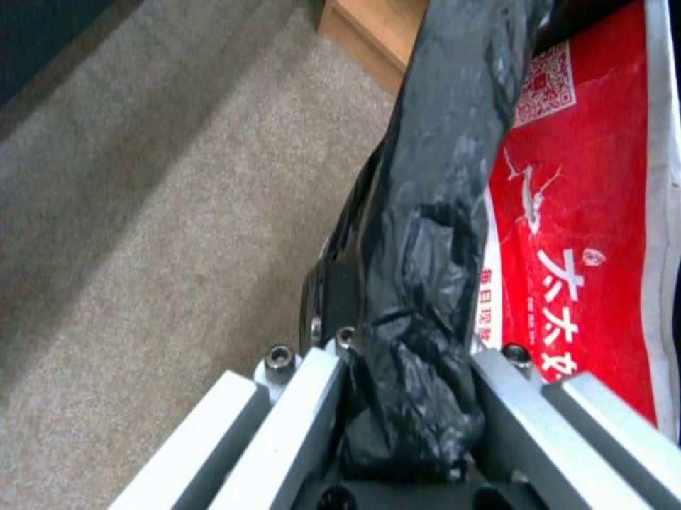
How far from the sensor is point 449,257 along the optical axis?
7.5cm

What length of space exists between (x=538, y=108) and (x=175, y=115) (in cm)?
49.1

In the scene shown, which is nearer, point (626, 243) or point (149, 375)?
point (626, 243)

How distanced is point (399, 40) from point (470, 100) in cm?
59.7

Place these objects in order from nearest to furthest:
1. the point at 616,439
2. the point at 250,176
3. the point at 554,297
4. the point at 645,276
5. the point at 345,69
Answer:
the point at 616,439
the point at 645,276
the point at 554,297
the point at 250,176
the point at 345,69

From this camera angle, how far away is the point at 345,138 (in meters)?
0.606

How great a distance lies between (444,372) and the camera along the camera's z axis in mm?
74

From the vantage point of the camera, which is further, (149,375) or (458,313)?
(149,375)

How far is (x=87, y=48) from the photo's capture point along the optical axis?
19.23 inches

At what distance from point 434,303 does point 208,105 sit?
1.774ft

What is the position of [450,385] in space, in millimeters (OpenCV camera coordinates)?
(24, 21, 74)

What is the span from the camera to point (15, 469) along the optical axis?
35.5 centimetres

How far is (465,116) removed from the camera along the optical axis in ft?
0.255

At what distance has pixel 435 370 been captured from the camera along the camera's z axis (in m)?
0.074

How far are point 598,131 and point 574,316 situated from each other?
6.3 centimetres

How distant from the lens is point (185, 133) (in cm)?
51.0

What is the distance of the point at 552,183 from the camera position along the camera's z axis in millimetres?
166

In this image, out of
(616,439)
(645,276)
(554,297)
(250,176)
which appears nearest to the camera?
(616,439)

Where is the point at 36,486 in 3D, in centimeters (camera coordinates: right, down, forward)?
(-31.4, 18.1, 35.7)

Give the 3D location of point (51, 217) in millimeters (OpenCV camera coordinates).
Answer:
(-356, -34, 423)

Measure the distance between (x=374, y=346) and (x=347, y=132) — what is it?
56.5cm

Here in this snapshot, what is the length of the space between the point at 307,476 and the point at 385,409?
19 mm

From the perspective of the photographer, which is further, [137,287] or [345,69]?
[345,69]
